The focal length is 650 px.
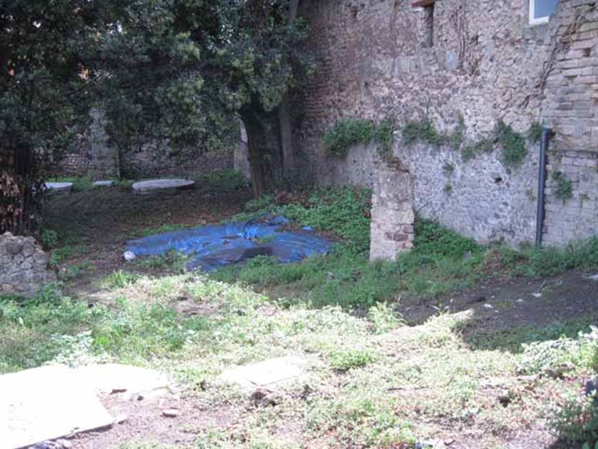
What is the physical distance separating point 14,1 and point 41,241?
12.8 ft

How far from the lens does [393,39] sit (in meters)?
11.9

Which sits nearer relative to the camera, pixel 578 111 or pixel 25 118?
pixel 578 111

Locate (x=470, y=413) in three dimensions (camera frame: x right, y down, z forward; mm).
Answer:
(946, 1039, 3588)

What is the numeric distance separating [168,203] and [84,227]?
9.35 feet

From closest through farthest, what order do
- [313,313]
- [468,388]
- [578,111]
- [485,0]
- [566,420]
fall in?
[566,420], [468,388], [313,313], [578,111], [485,0]

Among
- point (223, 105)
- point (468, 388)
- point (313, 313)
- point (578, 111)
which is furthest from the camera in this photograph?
point (223, 105)

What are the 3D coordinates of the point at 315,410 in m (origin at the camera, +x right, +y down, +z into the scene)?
(0.10, 1.07, 3.77)

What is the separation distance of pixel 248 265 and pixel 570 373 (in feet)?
19.3

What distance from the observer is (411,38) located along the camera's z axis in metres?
11.3

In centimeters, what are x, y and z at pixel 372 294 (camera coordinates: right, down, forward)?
(84, 80, 745)

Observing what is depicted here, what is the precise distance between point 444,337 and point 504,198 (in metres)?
4.45

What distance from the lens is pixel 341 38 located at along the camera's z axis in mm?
13578

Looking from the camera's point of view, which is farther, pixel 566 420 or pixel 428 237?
pixel 428 237

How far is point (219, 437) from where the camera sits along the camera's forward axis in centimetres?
357

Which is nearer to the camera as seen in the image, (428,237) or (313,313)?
(313,313)

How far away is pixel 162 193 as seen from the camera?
1667 centimetres

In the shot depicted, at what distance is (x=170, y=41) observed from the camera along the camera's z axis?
456 inches

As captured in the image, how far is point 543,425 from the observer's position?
135 inches

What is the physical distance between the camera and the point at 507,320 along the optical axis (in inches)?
227

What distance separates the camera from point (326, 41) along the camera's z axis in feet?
46.5

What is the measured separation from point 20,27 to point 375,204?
20.8ft

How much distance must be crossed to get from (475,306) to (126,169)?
15.1 m
